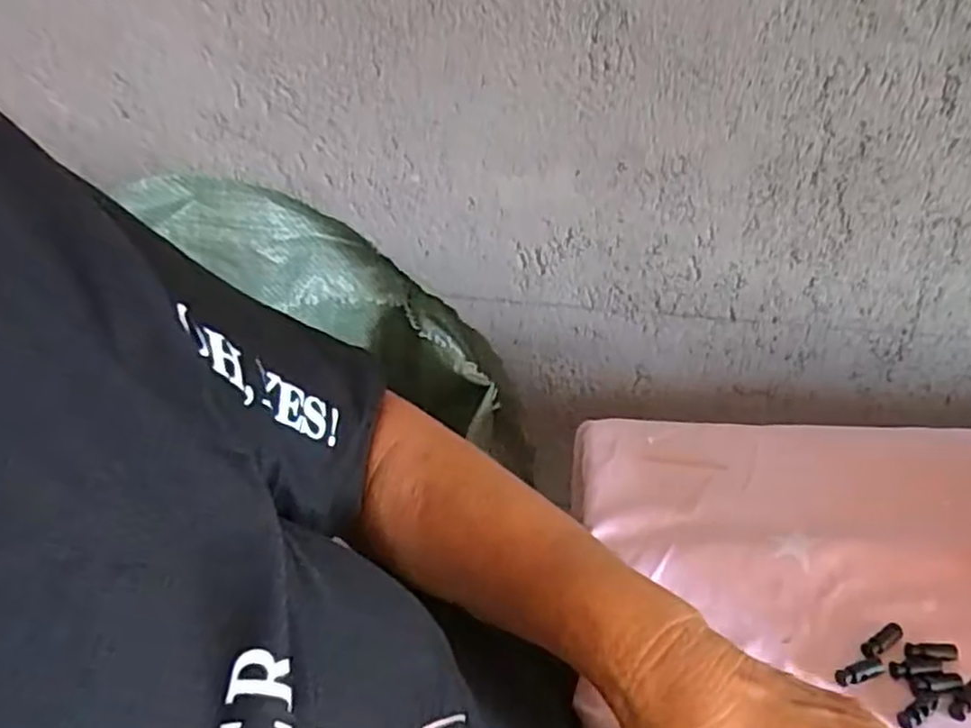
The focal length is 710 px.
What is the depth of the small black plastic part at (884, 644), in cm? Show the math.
Edges: (863, 658), (900, 626)
True size ≈ 2.5 cm
Apparent size = √((900 − 863)² + (658 − 626)²) = 49 px
Distance from the camera = focal length × true size ÷ apparent size = 710 × 2.5 ÷ 49 = 36.2 cm
